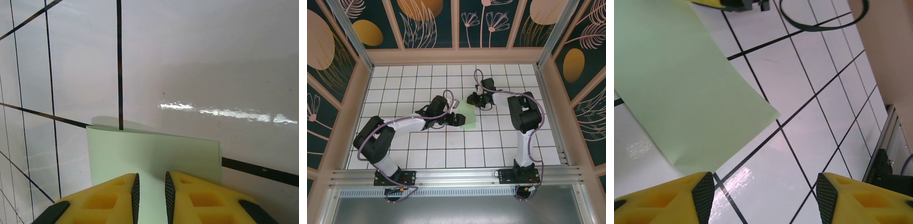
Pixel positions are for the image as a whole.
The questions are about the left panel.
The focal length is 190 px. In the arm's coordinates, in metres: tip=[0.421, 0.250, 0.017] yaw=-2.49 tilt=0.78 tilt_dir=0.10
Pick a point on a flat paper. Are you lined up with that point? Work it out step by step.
Flat paper: at (149, 149)
Where the gripper would land if lowered vertically: (161, 177)
Error right in the image ≈ -0.008 m
Error up in the image ≈ 0.015 m
Image right, in the arm's axes = (cos(yaw), sin(yaw)) = (cos(-2.49), sin(-2.49)) = (-0.795, -0.606)
Image up, in the arm's axes = (-sin(yaw), cos(yaw)) = (0.606, -0.795)
Move = error right × image right + error up × image up = -0.008 × (-0.795, -0.606) + 0.015 × (0.606, -0.795) = (0.015, -0.007) m
New position = tip + move = (0.421, 0.250) + (0.015, -0.007) = (0.436, 0.243) m
Distance to move = √(0.015² + (-0.007)²) = 0.017 m
Lined up (within 0.02 m)? 0.017 < 0.02, so yes
